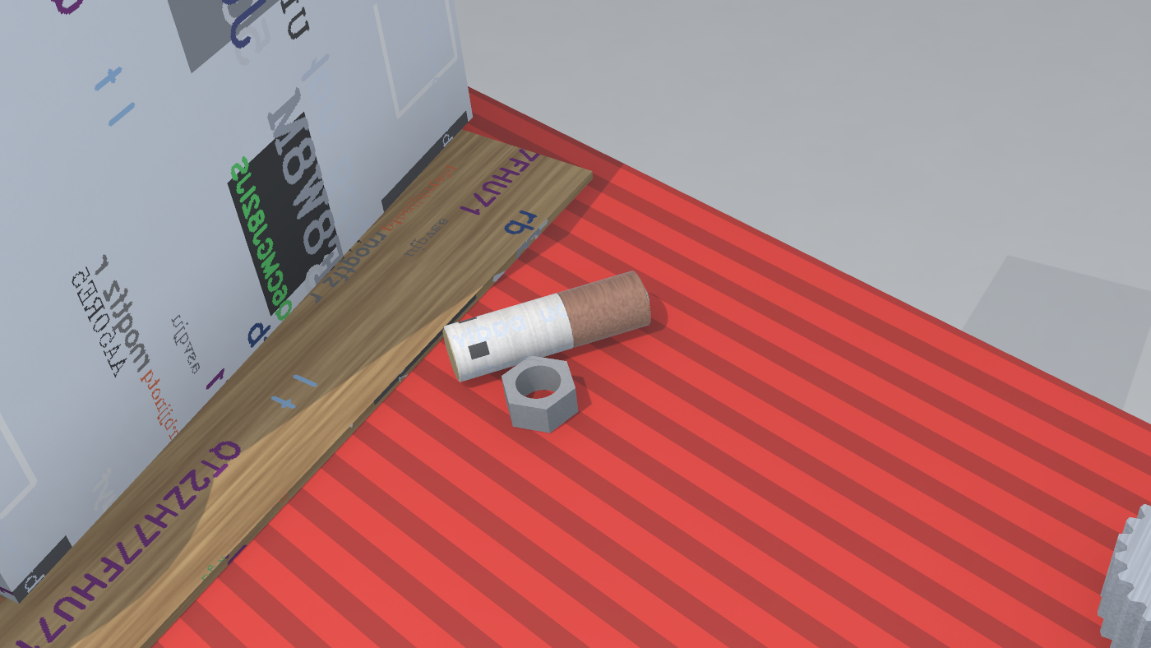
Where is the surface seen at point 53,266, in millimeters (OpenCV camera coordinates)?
(-106, -12, 282)

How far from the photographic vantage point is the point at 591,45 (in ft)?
6.01

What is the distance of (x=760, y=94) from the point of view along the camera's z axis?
67.70 inches

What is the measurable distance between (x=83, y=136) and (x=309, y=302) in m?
0.10

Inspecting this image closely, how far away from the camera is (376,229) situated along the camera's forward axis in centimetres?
38.3

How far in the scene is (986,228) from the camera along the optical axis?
150.5cm

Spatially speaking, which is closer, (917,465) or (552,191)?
(917,465)

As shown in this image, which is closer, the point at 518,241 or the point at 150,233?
the point at 150,233

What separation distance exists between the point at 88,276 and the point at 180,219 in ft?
0.09

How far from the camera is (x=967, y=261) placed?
1.47 meters

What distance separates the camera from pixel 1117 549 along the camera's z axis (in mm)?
271

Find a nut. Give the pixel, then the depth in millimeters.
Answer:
(535, 380), 335 millimeters

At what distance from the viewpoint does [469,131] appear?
0.42 metres

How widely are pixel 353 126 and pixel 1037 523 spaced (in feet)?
0.64

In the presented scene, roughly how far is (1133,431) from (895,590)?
72 mm

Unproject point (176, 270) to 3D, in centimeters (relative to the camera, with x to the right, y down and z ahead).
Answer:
(-9.1, -1.2, 31.6)

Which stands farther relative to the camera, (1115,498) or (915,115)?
(915,115)

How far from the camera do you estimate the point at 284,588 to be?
301mm
